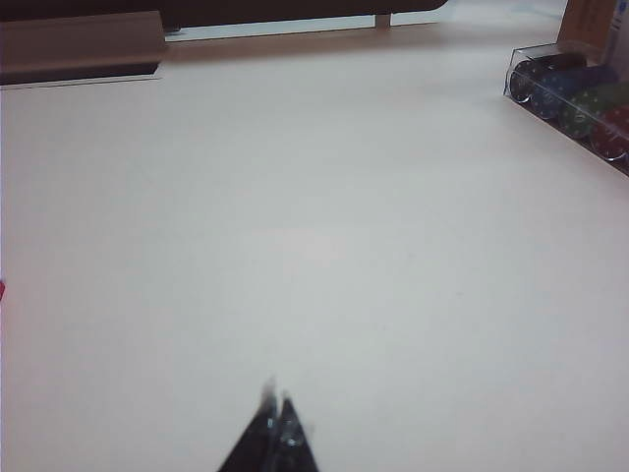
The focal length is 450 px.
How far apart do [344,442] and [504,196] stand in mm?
230

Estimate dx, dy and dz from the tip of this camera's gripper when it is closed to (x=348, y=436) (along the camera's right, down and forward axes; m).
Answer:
(0.022, 0.055, 0.109)

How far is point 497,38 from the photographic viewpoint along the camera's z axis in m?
0.640

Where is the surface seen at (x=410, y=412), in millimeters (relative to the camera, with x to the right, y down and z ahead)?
(43, 84, 213)

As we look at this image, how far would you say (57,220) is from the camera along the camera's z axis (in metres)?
0.348

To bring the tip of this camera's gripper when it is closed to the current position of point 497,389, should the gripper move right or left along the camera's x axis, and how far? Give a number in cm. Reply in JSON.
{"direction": "right", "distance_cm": 9.6}

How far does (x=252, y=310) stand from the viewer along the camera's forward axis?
0.877 feet

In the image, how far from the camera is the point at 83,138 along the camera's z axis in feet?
1.503

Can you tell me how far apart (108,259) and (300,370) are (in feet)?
0.540

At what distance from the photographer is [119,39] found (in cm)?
64.6

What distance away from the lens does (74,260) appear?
31.0cm

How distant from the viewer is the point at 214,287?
0.930ft

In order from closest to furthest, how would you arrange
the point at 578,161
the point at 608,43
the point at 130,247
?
the point at 130,247 → the point at 578,161 → the point at 608,43

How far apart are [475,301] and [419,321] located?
38 millimetres

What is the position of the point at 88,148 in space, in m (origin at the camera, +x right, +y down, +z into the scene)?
(-0.225, -0.083, 0.438)

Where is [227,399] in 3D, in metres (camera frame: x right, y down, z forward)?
(-0.046, 0.082, 0.222)

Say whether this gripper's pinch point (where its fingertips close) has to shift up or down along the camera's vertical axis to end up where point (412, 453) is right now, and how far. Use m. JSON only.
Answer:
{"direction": "down", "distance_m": 0.059}

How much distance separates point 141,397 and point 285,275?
0.353ft

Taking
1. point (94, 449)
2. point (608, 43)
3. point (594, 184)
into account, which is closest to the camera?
point (94, 449)

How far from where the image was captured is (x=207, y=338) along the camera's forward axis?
252 millimetres

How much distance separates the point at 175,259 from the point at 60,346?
0.085 m

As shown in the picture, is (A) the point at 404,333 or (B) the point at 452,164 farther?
(B) the point at 452,164

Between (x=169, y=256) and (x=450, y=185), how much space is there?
22.3 cm

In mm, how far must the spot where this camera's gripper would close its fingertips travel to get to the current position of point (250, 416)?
131

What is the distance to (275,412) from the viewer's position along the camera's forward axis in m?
0.087

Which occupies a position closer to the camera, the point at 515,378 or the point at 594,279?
the point at 515,378

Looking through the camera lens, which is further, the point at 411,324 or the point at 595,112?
the point at 595,112
